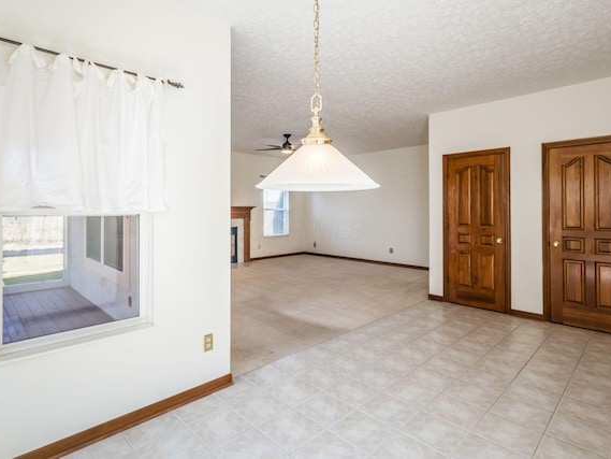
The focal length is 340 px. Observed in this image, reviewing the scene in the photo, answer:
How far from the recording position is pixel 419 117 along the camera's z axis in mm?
5187

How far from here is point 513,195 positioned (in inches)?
169

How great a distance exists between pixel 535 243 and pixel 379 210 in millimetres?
4303

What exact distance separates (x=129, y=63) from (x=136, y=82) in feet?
0.43

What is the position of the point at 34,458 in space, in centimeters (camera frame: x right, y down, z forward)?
(-139, 118, 170)

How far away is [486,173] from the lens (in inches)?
175

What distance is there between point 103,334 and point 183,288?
0.53 m

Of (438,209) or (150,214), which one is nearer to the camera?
(150,214)

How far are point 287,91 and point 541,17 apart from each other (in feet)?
8.17

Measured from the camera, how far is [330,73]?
3487 millimetres

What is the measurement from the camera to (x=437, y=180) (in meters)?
4.93

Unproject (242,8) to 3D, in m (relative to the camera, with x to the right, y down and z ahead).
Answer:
(-0.44, -1.53, 2.32)

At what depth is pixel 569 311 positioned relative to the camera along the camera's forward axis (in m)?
3.90

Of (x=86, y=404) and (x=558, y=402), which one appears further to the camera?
(x=558, y=402)

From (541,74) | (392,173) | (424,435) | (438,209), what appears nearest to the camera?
(424,435)

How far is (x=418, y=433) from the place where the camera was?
2.01m

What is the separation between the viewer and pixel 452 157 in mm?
4691

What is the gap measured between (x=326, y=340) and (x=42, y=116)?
2885 millimetres

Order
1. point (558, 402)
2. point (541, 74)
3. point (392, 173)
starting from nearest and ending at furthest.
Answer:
point (558, 402) < point (541, 74) < point (392, 173)

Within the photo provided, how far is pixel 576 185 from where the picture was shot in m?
3.83

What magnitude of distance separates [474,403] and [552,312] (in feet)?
7.94

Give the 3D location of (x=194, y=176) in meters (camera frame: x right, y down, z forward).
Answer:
(-0.76, -0.36, 2.31)

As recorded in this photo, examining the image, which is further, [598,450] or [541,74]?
[541,74]
